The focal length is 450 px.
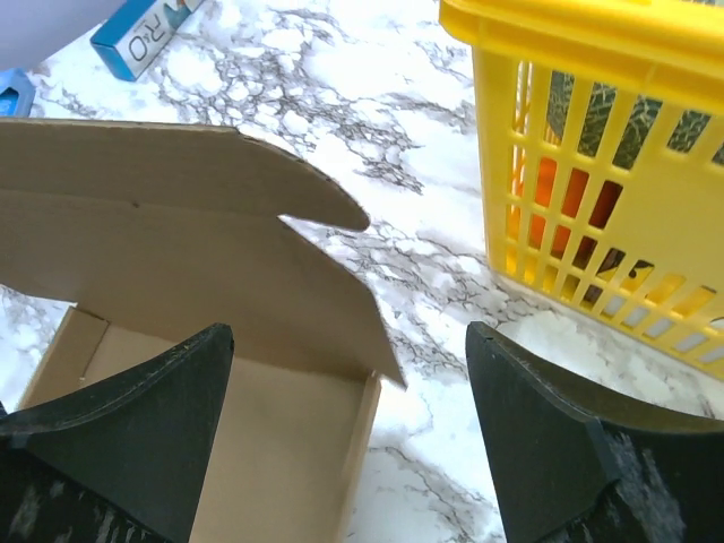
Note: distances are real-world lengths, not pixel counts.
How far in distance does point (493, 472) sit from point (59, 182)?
6.04 inches

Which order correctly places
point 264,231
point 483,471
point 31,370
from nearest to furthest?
point 264,231 → point 483,471 → point 31,370

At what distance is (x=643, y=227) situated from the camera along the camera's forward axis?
0.677 feet

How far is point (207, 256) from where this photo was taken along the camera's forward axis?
0.527ft

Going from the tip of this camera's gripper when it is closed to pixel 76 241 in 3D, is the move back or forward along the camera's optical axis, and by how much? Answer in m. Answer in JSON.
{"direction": "forward", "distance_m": 0.031}

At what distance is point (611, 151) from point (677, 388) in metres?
0.208

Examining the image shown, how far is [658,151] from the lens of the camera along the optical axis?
0.165m

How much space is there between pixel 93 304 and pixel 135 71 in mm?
394

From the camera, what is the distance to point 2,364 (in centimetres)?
38.3

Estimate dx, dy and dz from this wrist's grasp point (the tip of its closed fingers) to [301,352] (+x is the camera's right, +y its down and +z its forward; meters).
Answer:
(-0.028, 0.023, 0.092)

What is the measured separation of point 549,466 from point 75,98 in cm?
65.7

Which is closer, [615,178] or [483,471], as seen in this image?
[615,178]

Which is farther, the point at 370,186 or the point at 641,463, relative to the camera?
the point at 370,186

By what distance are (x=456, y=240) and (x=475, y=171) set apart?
76 mm

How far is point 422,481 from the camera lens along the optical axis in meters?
0.295

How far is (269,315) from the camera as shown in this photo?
202 mm

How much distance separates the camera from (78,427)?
6.9 centimetres

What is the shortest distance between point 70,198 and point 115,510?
10.8 cm

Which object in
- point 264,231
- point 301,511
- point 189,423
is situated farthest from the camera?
point 301,511

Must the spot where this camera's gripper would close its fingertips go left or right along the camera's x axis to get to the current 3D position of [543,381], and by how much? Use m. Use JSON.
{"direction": "right", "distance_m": 0.043}

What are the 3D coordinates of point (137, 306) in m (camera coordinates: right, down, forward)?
(-0.127, 0.018, 0.247)

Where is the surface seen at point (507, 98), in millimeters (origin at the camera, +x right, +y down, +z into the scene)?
(61, -75, 190)

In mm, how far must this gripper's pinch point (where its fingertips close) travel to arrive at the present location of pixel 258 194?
57

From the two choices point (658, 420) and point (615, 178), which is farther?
point (615, 178)

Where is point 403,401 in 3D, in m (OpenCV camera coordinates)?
(0.028, 0.092, 0.321)

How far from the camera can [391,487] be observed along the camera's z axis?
0.296 metres

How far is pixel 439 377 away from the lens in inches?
12.79
